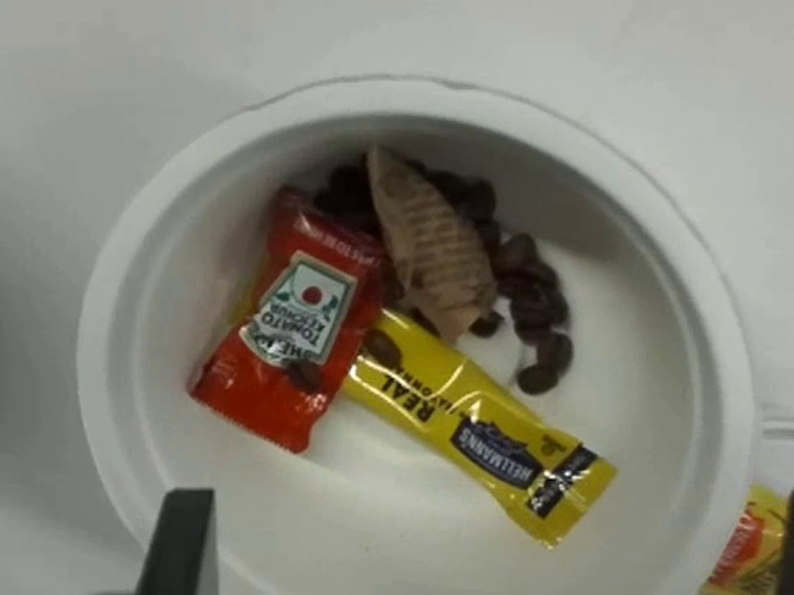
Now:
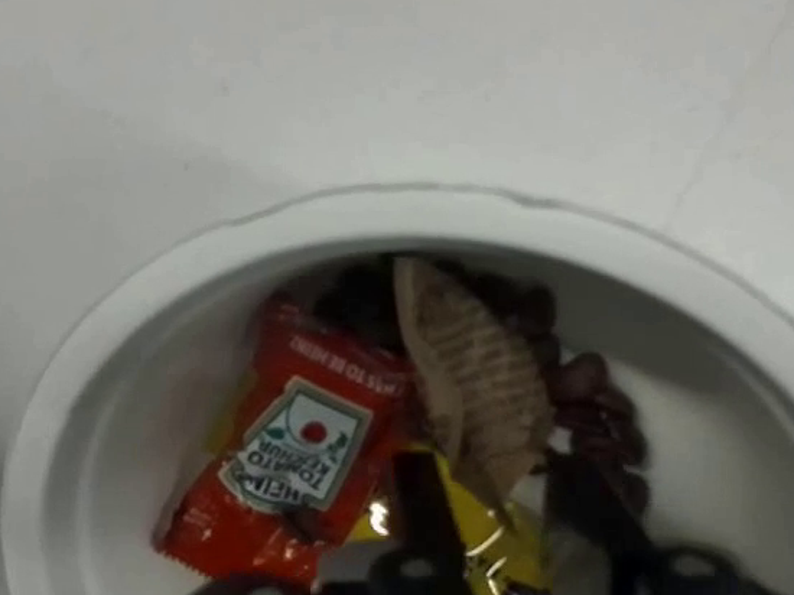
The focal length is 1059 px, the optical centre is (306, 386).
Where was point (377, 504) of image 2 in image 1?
[361, 357]
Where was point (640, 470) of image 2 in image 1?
[564, 330]
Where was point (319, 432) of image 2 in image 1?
[316, 295]
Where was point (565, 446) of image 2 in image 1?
[506, 312]
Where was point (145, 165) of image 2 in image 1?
[188, 99]
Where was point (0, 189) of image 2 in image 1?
[76, 121]
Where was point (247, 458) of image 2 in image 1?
[261, 319]
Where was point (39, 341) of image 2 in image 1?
[102, 244]
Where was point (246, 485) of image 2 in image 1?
[260, 344]
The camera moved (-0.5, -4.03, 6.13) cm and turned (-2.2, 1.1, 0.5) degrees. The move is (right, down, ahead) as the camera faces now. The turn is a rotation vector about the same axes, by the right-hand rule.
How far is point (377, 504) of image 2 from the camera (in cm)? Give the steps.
In image 1: (361, 357)
Lens distortion: small
Without the rotation = (361, 357) rotated by (2.2, -1.1, -0.5) degrees = (340, 316)
Shift in y = 316 - 504 = -188 px
Pixels from centre = 316 - 386 = -70 px
Depth = (focal length × move down - pixels from centre × move ahead) / shift = (1059 × (-4.03) - (-70) × 6.13) / (-188) = (-4267.77 - (-429.1)) / (-188) = -3838.67 / (-188) = 20.4 cm
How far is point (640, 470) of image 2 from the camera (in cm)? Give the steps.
In image 1: (564, 330)
Lens distortion: small
Without the rotation = (564, 330) rotated by (2.2, -1.1, -0.5) degrees = (543, 287)
Shift in y = 287 - 470 = -183 px
Pixels from centre = 287 - 386 = -99 px
Depth = (focal length × move down - pixels from centre × move ahead) / shift = (1059 × (-4.03) - (-99) × 6.13) / (-183) = (-4267.77 - (-606.87)) / (-183) = -3660.9 / (-183) = 20.0 cm
